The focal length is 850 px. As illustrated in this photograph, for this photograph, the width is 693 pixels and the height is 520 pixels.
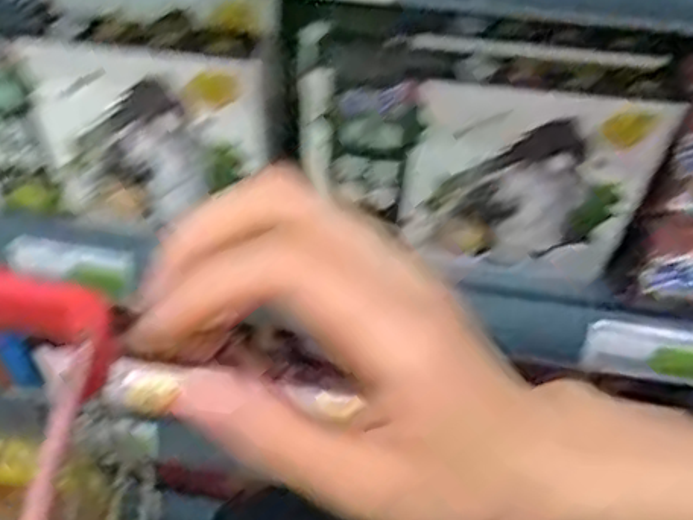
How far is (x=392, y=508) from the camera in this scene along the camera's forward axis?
0.781 ft

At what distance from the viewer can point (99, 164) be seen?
0.510 metres

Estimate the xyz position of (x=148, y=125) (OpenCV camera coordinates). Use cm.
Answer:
(-11.0, -7.2, 47.9)

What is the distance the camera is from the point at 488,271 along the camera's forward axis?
54.5 cm

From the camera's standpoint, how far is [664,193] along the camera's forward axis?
0.497 meters

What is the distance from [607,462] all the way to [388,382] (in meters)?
0.090

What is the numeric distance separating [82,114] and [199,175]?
73 millimetres

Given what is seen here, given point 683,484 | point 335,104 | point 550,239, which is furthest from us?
point 550,239

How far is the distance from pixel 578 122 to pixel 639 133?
0.031 meters

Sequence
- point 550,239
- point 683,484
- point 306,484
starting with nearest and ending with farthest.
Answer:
point 306,484
point 683,484
point 550,239

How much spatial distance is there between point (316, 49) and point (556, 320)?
0.740ft

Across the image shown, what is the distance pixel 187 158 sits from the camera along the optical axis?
0.498 m

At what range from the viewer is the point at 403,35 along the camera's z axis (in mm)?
455

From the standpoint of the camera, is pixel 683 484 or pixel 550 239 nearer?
pixel 683 484

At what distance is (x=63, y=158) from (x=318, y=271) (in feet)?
1.096

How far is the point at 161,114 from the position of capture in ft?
1.542

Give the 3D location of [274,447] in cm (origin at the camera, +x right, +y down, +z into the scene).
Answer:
(-2.0, 5.2, 23.1)

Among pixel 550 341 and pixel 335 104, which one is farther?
pixel 550 341

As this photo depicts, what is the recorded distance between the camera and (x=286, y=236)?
0.222 meters

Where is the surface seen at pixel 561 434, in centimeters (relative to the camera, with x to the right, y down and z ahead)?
(6.7, 5.5, 26.6)

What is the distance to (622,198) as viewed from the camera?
0.487m

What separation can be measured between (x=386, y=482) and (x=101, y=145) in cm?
33.0

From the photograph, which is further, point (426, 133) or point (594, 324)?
point (594, 324)
